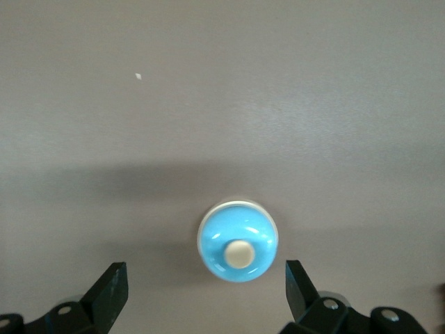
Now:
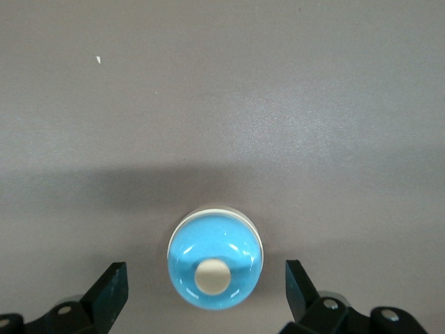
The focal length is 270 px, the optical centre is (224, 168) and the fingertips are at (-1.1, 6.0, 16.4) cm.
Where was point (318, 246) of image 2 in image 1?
[322, 231]
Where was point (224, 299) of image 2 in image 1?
[248, 272]
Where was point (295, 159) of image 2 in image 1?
[303, 159]
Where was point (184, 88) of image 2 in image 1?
[210, 100]
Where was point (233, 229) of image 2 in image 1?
[253, 217]
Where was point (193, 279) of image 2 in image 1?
[223, 257]
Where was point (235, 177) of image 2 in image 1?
[253, 174]
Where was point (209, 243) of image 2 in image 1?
[234, 228]
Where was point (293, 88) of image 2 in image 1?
[302, 99]
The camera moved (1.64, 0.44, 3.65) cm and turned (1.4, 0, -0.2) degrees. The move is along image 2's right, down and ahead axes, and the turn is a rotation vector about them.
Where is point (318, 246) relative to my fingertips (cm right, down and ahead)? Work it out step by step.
Same point in image 1: (322, 231)
Lens distortion: small
With the camera's turn undone = (322, 231) rotated by (-1.4, 0, 0.2) degrees = (322, 238)
Disparity in y = 238 - 246 = -8 px, too small to triangulate
Depth by eye ≈ 18.7 cm
Right of the camera = (x - centre x) * depth / focal length = (318 - 224) * 18.7 / 270 = 6.5 cm
Down from the camera = (y - centre y) * depth / focal length = (246 - 168) * 18.7 / 270 = 5.4 cm
From the fingertips = (right, down, depth) - fingertips = (6.5, 5.4, 18.7) - (-1.1, 6.0, 16.4) = (7.6, -0.6, 2.3) cm
Would closing now pinch that exact spot? no
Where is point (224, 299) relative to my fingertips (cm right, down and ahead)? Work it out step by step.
Same point in image 1: (248, 272)
Lens distortion: small
With the camera's turn undone = (248, 272) rotated by (-1.4, 0, 0.2) degrees = (248, 280)
Disparity in x = 248 - 224 = 24 px
Pixels from centre = 248 - 224 = 24 px
Depth = (focal length * move right - pixels from centre * move ahead) / disparity = (270 * 1.64 - 24 * 3.65) / 24 = (442.8 - 87.6) / 24 = 355.2 / 24 = 14.8 cm
Right of the camera = (x - centre x) * depth / focal length = (224 - 224) * 14.8 / 270 = 0.0 cm
Down from the camera = (y - centre y) * depth / focal length = (299 - 168) * 14.8 / 270 = 7.2 cm
From the fingertips = (right, down, depth) - fingertips = (0.0, 7.2, 14.8) - (-1.1, 6.0, 16.4) = (1.1, 1.2, -1.6) cm
Would closing now pinch that exact spot? maybe
